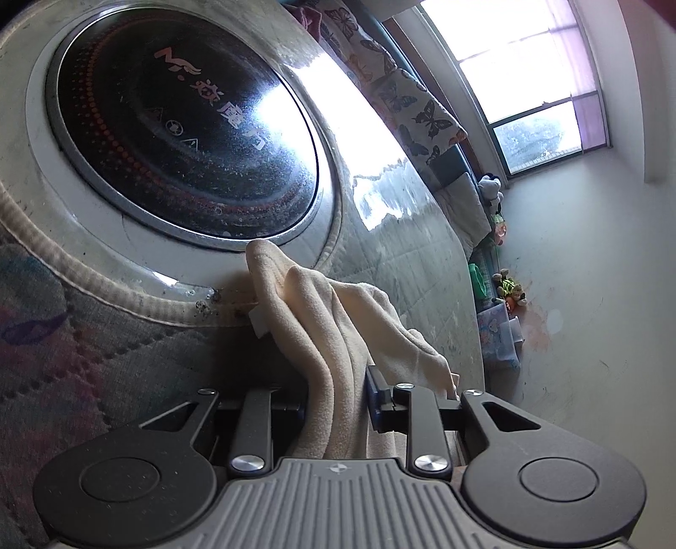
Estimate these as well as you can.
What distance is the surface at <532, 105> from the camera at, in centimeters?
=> I'd estimate 208.6 cm.
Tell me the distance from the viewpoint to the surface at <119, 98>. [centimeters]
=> Around 10.8 cm.
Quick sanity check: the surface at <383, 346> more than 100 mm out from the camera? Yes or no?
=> Yes.
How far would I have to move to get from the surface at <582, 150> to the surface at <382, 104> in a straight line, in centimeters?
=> I'd say 242.0 cm.
